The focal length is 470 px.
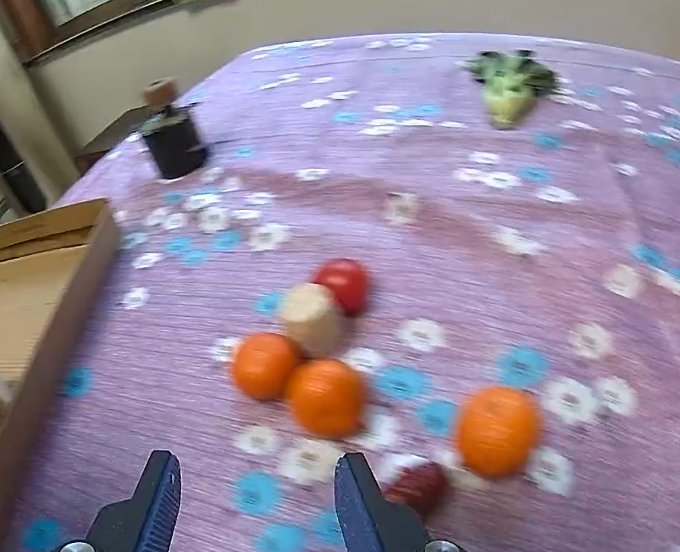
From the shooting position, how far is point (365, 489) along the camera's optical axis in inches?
3.84

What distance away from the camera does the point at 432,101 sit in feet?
1.47

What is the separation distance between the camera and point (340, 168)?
376 mm

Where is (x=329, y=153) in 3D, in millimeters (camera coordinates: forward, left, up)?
(396, 6, 105)

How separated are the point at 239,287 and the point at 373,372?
11.0cm

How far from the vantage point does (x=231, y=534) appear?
0.559 feet

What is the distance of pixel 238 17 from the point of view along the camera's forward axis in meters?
1.32

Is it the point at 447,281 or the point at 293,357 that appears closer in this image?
the point at 293,357

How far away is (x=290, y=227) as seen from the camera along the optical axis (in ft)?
1.04

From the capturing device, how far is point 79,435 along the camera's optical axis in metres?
0.22

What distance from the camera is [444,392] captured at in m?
0.21

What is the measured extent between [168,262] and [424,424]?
219mm

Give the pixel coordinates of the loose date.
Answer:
(420,486)

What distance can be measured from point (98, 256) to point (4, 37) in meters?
1.90

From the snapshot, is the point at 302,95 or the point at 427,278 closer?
the point at 427,278

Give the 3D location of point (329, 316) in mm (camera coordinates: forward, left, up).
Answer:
(224, 5, -19)

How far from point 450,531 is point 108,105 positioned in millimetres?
2034

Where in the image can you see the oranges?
(326,396)

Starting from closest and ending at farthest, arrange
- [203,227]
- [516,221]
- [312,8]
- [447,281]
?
[447,281] → [516,221] → [203,227] → [312,8]
